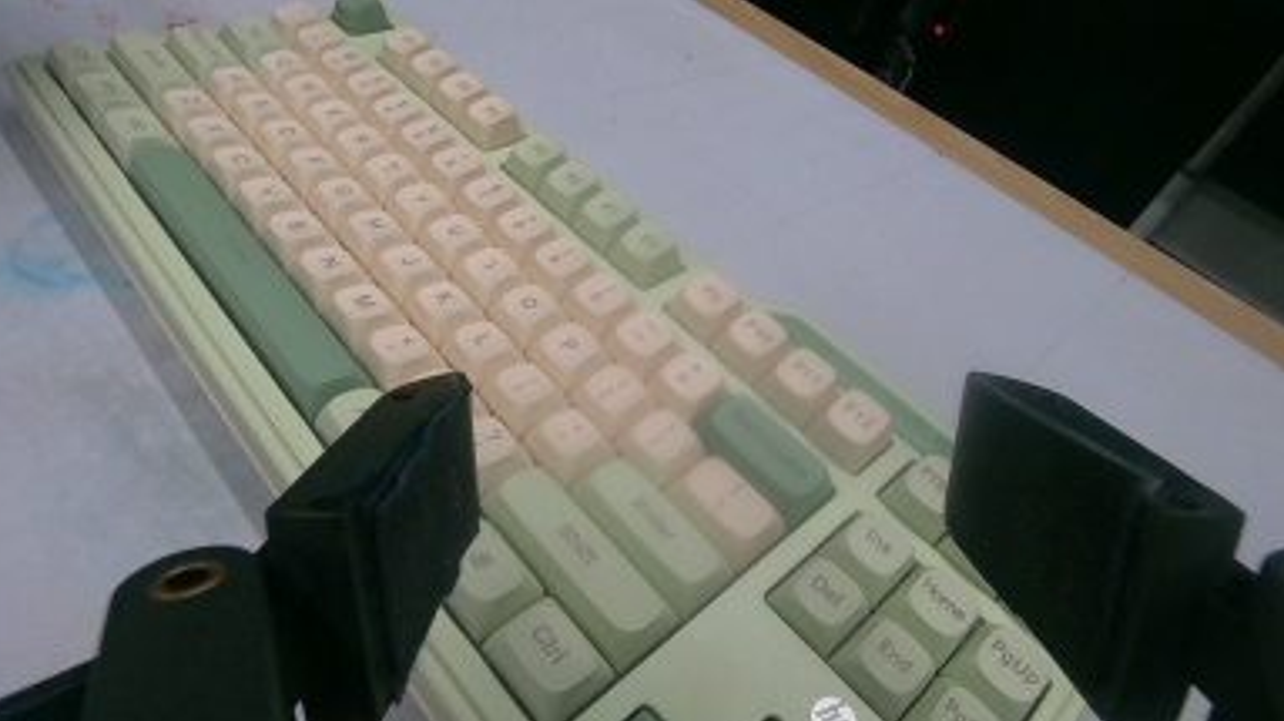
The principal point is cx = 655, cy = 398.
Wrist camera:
Taking the camera as the origin, where is the Ctrl key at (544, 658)? Express it as x, y, z in cm along x right, y down, z forward.
Answer:
[-2.2, 5.1, 14.4]
